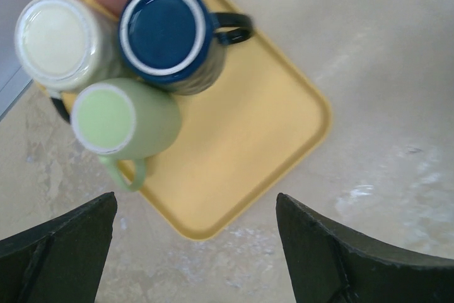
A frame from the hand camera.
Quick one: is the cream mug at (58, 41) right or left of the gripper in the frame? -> left
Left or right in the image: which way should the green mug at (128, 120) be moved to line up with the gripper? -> right
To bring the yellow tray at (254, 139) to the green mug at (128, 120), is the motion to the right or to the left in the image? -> left
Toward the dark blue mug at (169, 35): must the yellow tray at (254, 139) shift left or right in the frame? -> left
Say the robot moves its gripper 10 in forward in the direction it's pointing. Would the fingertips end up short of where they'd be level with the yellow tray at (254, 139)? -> no
